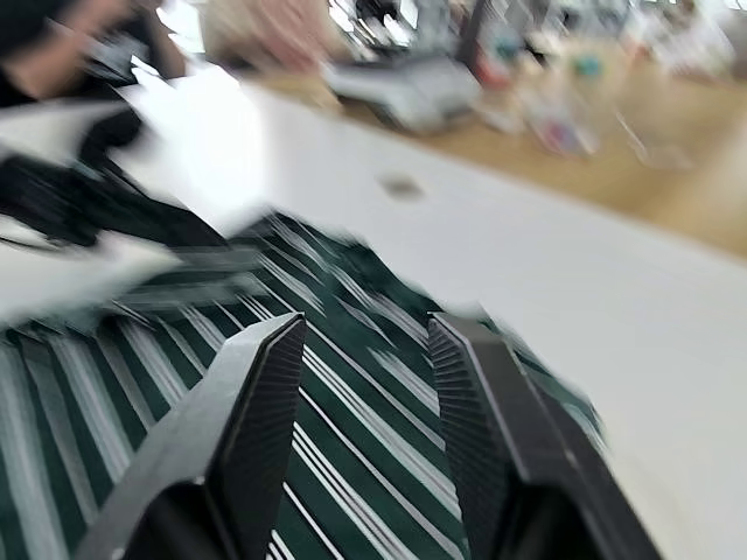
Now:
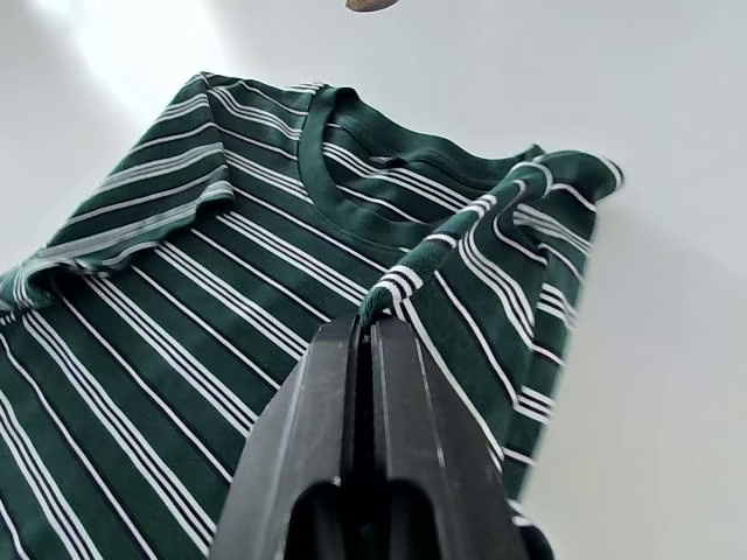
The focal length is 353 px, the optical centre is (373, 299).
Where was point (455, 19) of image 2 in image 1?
[436, 191]
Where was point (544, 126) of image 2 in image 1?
[480, 276]
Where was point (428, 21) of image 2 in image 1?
[418, 188]
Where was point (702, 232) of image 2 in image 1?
[573, 371]
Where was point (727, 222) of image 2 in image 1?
[592, 368]
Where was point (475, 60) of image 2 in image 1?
[444, 221]
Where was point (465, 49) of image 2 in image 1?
[438, 213]
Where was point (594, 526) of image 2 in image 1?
out of view
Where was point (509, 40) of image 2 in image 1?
[469, 214]
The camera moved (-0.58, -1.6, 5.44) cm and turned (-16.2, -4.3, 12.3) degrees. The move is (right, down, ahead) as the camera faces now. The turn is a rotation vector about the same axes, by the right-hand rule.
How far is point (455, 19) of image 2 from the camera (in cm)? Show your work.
Same point in image 1: (436, 191)
Lens distortion: small
Without the rotation = (436, 191) rotated by (16.2, 4.3, -12.3) degrees = (435, 49)
Disparity in y = 49 - 19 = 30 px
Pixels from centre = 49 - 299 = -250 px
Depth = (focal length · move down - pixels from centre · move ahead) / disparity = (353 · (-1.6) - (-250) · 5.44) / 30 = (-564.8 - (-1360)) / 30 = 795.2 / 30 = 26.5 cm
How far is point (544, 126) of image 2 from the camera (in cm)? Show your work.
Same point in image 1: (480, 276)
Lens distortion: small
Without the rotation = (480, 276) rotated by (16.2, 4.3, -12.3) degrees = (499, 141)
Disparity in x = 499 - 544 = -45 px
Pixels from centre = 499 - 373 = 126 px
Depth = (focal length · move right - pixels from centre · move ahead) / disparity = (353 · (-0.58) - 126 · 5.44) / (-45) = (-204.74 - 685.44) / (-45) = -890.18 / (-45) = 19.8 cm
